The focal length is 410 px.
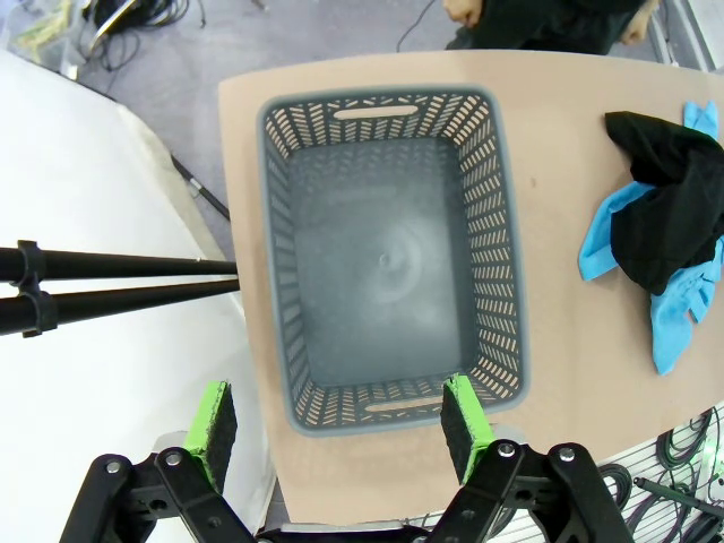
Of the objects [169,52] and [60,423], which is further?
[169,52]

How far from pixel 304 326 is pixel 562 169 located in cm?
38.4

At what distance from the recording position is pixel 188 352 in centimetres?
82.8

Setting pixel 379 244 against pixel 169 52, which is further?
pixel 169 52

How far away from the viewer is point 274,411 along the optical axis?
1.547 feet

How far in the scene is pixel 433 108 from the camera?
38.2cm

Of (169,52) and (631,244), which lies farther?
(169,52)

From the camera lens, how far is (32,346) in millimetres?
430

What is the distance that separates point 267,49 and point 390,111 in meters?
1.182

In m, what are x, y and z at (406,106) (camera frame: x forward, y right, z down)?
(0.414, 0.056, -0.185)

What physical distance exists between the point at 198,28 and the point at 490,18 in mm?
1190

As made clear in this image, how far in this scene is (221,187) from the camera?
1335 mm

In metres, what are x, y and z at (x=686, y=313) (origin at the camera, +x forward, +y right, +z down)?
(0.489, 0.515, 0.054)

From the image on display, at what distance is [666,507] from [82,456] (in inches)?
45.96

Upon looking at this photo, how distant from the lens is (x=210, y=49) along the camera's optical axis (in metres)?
1.312

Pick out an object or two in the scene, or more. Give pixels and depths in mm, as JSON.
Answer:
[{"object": "black tripod leg", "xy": [115, 302], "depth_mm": 352}, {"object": "black garment", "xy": [673, 216], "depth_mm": 350}]

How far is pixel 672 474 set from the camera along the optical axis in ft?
2.136

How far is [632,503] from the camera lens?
25.41 inches
